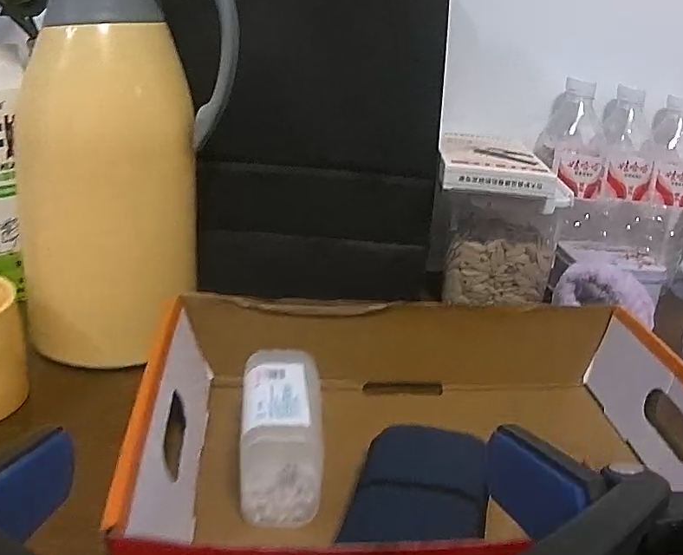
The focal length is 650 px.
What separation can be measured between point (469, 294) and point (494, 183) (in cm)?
11.8

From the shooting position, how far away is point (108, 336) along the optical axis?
449mm

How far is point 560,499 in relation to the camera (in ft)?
0.364

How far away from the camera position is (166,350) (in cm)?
36.1

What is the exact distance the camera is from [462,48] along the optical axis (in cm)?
63.3

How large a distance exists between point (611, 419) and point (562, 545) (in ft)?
1.336

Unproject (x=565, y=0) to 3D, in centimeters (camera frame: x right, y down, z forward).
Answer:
(24.3, -29.0, 61.3)

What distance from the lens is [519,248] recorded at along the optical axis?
578 millimetres

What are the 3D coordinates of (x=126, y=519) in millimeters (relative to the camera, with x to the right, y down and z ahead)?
(-84, 97, 234)

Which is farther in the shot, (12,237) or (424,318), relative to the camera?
(12,237)

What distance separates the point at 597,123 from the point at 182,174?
0.447 meters

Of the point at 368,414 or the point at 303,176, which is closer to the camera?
the point at 368,414

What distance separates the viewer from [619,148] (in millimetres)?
641

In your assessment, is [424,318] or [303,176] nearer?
[424,318]

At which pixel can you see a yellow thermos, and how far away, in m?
(108, 196), 0.420 m

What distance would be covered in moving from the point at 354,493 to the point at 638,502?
0.261 meters

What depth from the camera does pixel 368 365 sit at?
0.460 metres

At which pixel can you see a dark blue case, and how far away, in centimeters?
(416, 486), 32.5 centimeters

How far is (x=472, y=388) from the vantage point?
475 millimetres
